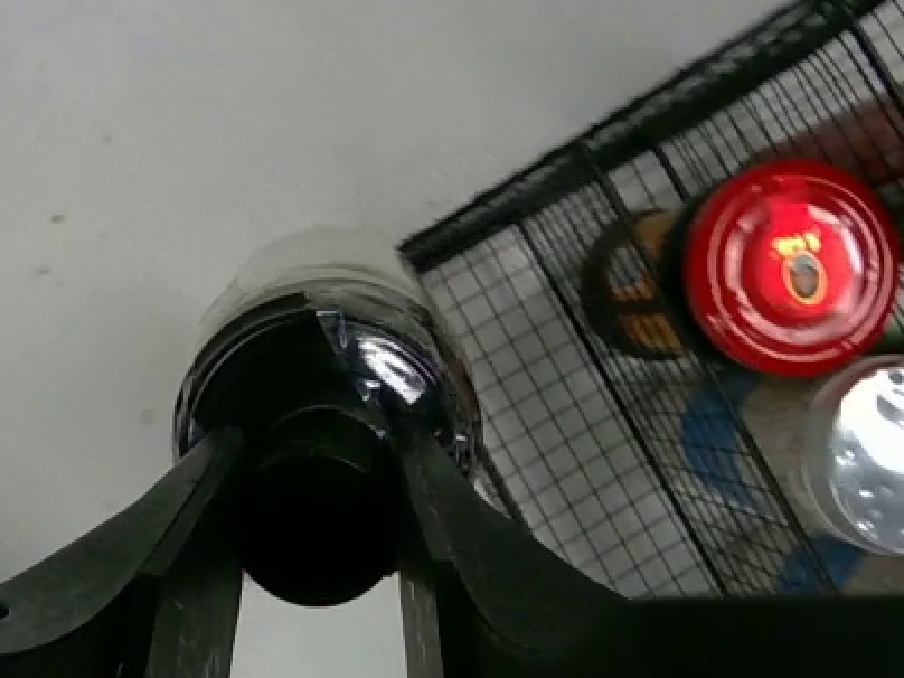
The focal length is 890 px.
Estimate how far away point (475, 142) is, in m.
0.440
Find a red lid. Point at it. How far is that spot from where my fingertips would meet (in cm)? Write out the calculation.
Where the fingertips would meet: pixel (322, 443), depth ≈ 14.9 cm
Red lid: pixel (793, 256), depth ≈ 26.4 cm
Forward = object depth - fingertip depth = 26.4 - 14.9 = 11.5 cm
Right of the fingertips ≈ 13.7 cm
Down from the fingertips ≈ -4.1 cm
Distance = √(forward² + right² + down²) = √(11.5² + 13.7² + (-4.1)²) = 18.4 cm
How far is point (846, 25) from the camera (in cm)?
25.3
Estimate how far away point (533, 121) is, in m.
0.440
